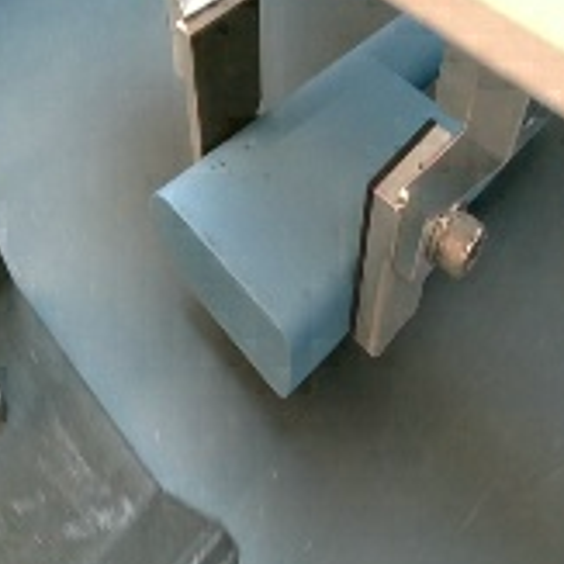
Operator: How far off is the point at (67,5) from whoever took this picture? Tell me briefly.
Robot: Its depth is about 23.9 centimetres.
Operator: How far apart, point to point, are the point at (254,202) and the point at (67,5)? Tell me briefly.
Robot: ~15.4 centimetres
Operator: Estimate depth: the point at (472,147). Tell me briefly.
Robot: It's about 10.7 centimetres away.
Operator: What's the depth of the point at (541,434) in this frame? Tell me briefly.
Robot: Around 14.6 centimetres.
